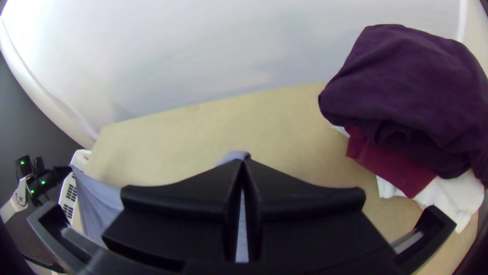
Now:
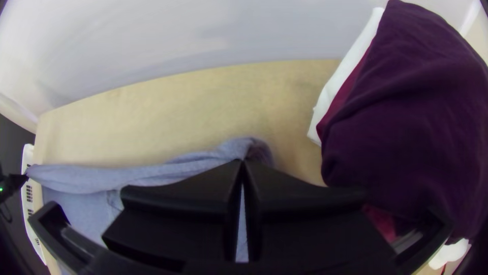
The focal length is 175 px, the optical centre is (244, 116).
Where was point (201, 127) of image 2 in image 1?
[261, 123]
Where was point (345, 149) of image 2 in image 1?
[324, 92]
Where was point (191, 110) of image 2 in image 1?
[255, 114]
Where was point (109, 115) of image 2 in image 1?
[189, 121]
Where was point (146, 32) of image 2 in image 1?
[218, 66]
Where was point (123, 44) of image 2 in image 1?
[199, 74]
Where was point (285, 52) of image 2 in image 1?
[317, 80]
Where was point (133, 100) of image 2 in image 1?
[210, 111]
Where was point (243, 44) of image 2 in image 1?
[287, 76]
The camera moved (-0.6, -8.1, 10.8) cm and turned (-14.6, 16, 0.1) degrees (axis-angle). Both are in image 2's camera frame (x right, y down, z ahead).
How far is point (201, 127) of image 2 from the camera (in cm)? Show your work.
Same point in image 1: (261, 123)
Lens distortion: small
Corrected for the turn = (261, 123) rotated by (14.6, -16, -0.1) degrees = (211, 77)
Shift in y = 77 - 127 = -50 px
Pixels from centre = 77 - 116 = -39 px
Depth = (focal length × move down - pixels from centre × move ahead) / shift = (175 × (-8.1) - (-39) × 10.8) / (-50) = (-1417.5 - (-421.2)) / (-50) = -996.3 / (-50) = 19.9 cm
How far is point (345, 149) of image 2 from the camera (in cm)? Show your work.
Same point in image 1: (324, 92)
Lens distortion: too large to triangulate
Depth by eye ≈ 6.1 cm
